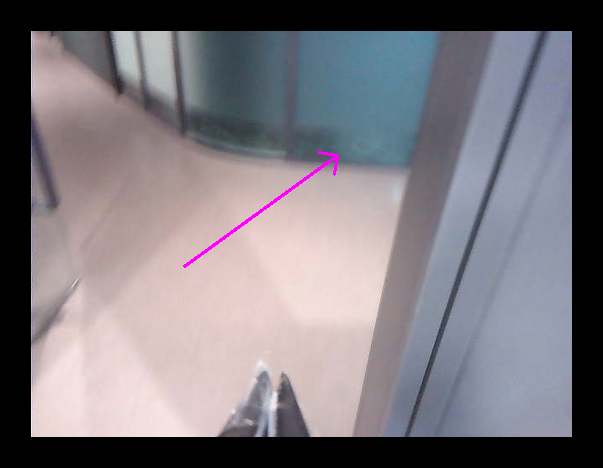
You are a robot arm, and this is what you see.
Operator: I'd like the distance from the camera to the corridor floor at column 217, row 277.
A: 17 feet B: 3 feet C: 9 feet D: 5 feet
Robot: D: 5 feet
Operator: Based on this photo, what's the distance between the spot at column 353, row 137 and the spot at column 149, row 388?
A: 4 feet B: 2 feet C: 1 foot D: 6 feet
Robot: D: 6 feet
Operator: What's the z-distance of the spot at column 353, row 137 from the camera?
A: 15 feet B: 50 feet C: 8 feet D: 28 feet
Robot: C: 8 feet
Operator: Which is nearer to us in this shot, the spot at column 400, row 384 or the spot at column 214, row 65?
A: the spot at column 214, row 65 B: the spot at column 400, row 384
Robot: B: the spot at column 400, row 384
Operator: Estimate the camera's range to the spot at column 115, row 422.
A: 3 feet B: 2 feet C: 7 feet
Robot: A: 3 feet
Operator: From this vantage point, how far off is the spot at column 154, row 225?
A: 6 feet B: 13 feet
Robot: A: 6 feet
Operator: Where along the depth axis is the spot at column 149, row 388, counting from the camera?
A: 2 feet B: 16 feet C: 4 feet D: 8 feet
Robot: C: 4 feet
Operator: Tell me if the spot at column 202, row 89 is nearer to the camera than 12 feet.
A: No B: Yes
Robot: B: Yes
